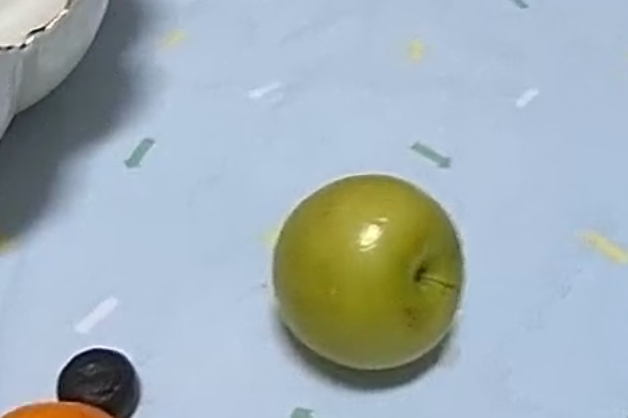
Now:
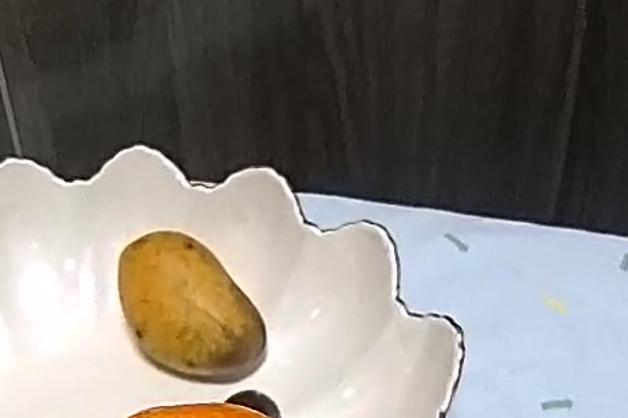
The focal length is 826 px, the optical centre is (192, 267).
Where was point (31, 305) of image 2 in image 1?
out of view
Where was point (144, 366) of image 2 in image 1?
out of view
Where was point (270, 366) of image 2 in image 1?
out of view
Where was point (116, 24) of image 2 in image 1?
out of view
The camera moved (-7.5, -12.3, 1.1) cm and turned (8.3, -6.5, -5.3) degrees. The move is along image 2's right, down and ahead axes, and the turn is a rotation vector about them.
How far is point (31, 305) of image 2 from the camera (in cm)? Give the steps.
In image 1: out of view, so can't triangulate
Depth ≈ 38.5 cm
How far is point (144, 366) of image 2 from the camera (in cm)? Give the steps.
In image 1: out of view, so can't triangulate
Depth ≈ 36.6 cm
